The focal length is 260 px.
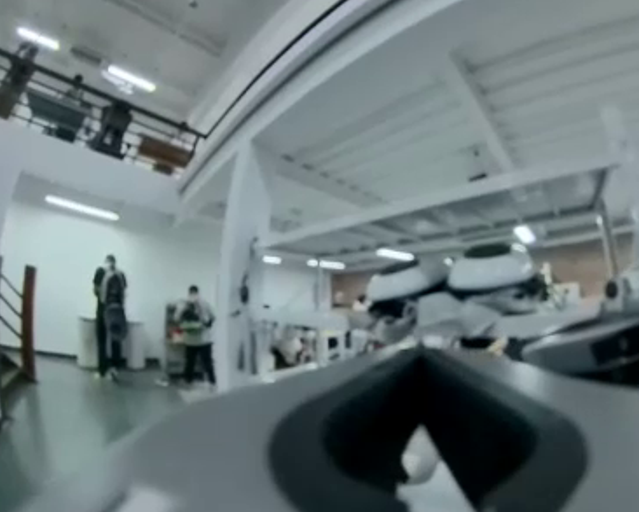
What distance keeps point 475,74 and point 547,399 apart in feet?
6.182

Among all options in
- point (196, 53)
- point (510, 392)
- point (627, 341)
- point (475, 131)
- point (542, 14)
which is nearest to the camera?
point (510, 392)

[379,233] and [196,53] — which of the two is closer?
[379,233]

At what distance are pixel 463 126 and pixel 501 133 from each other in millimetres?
337

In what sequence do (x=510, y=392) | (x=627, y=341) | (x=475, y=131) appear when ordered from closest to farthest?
(x=510, y=392), (x=627, y=341), (x=475, y=131)

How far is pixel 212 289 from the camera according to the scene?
17.483 feet

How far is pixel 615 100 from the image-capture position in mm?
908

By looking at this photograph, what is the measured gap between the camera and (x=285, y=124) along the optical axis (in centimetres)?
172.1

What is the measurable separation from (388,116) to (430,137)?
1.520 feet

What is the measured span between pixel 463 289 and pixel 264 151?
1.792 metres

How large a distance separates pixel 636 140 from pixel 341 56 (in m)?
2.860

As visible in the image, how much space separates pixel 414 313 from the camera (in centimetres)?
79.0

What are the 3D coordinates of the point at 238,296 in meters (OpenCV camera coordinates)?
(-0.528, 0.260, 1.800)

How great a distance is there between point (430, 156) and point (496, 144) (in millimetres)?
754

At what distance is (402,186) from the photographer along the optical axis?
3.039 meters

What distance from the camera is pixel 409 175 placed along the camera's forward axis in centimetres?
274.0

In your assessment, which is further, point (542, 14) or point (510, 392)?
point (542, 14)

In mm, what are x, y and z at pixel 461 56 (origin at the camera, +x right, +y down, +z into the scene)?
(755, -1185, 1124)

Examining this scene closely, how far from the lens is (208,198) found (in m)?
3.310

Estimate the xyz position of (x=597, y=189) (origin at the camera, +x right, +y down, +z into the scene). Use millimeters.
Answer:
(968, -218, 569)

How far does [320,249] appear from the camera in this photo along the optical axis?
1.901 m

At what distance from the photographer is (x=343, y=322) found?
965 millimetres
